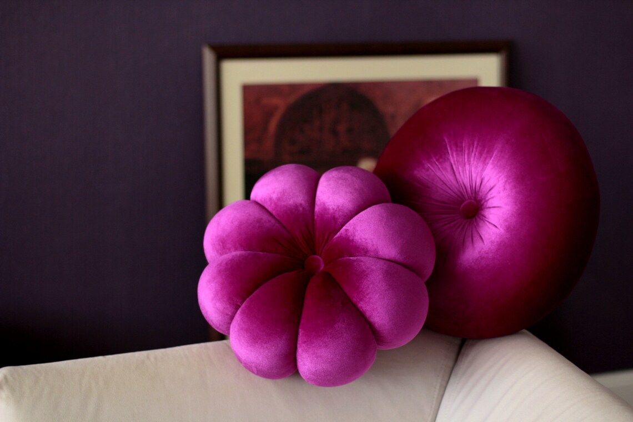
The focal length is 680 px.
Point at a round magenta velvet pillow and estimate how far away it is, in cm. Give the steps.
Pixel: (495, 205)
Endpoints: (476, 87), (518, 330)
Size in the image = sqrt((518 - 476)**2 + (330 - 87)**2) = 247 px
Real size ~ 35.9 cm
Depth = focal length * real size / size in the image = 680 * 35.9 / 247 = 98.8 cm
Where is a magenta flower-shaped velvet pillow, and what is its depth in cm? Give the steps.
Pixel: (316, 275)
Endpoints: (198, 297), (433, 250)
Size in the image = sqrt((433 - 198)**2 + (297 - 250)**2) = 240 px
Real size ~ 32.3 cm
Depth = focal length * real size / size in the image = 680 * 32.3 / 240 = 91.5 cm
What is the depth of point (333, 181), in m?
0.97
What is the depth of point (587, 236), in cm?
98.7
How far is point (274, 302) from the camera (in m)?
0.89
